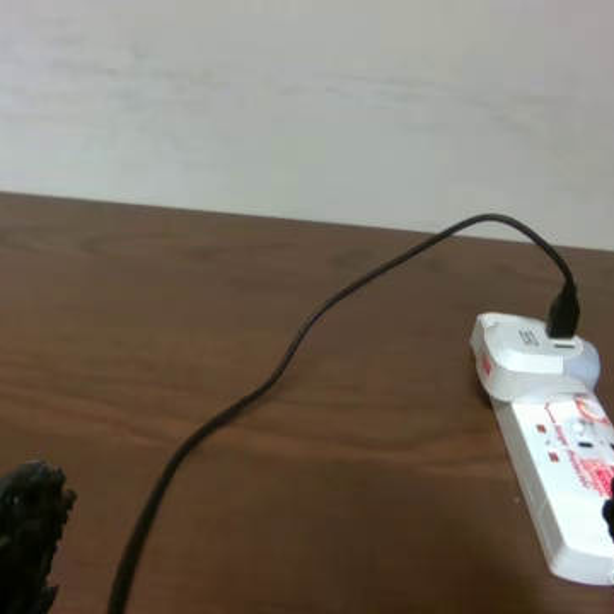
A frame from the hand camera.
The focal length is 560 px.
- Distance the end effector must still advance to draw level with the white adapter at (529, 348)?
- Roughly 0.22 metres.
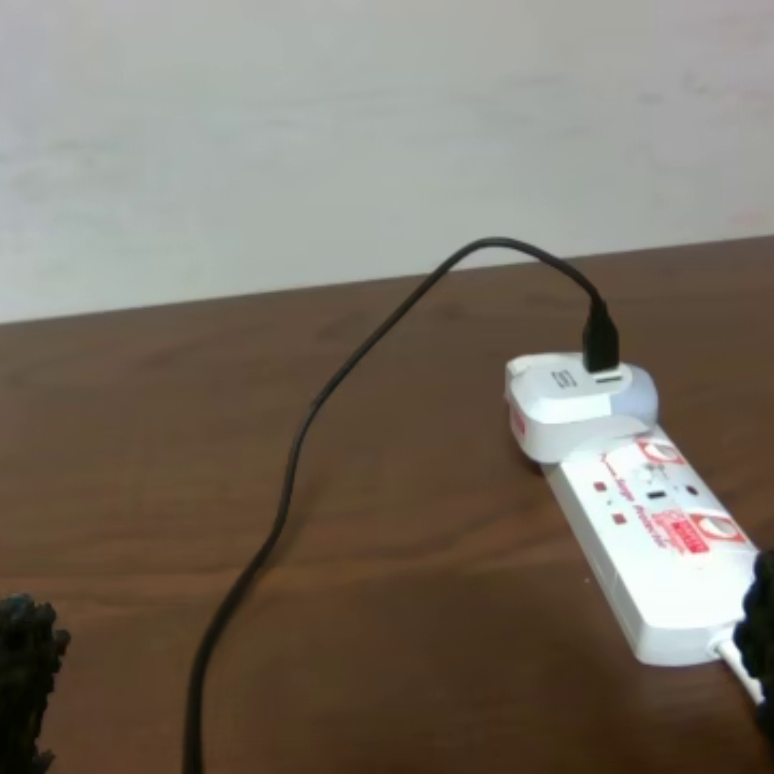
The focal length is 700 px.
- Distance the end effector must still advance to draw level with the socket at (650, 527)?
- Roughly 0.17 metres.
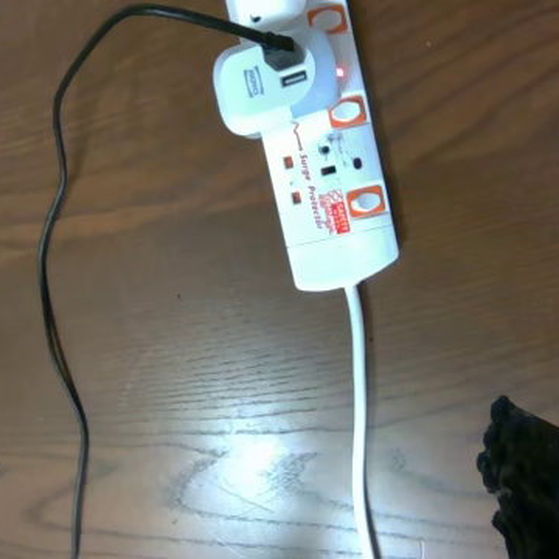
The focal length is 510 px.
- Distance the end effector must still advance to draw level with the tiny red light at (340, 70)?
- Roughly 0.25 metres.
